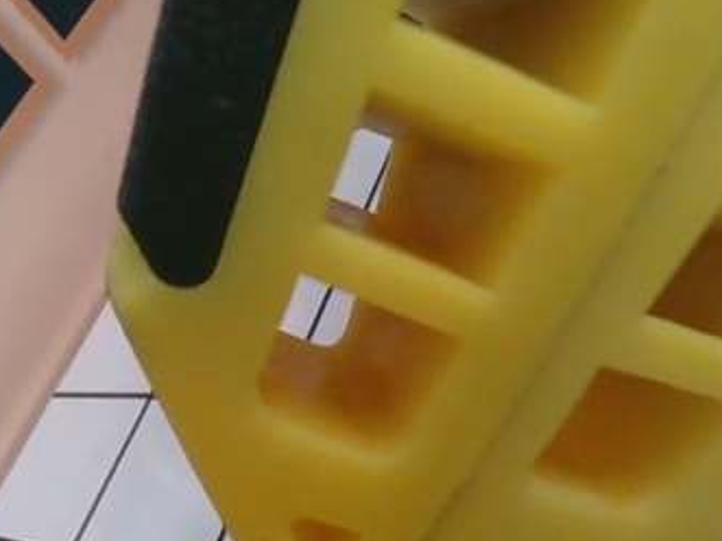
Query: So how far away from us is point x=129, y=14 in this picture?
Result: 67.8 centimeters
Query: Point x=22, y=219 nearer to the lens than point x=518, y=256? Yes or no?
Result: no
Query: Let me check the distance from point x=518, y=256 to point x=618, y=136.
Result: 0.8 centimeters
